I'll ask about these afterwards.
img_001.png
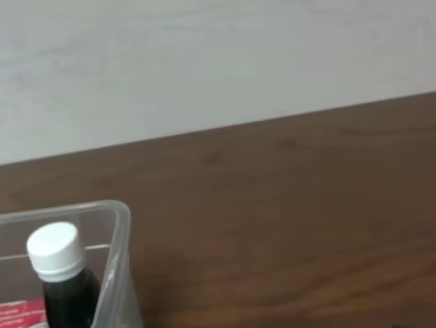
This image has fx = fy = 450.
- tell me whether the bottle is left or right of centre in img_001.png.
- Left.
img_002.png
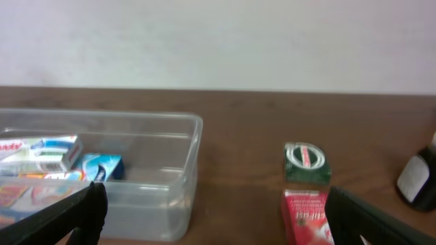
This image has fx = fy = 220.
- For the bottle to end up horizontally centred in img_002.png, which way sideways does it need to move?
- Left.
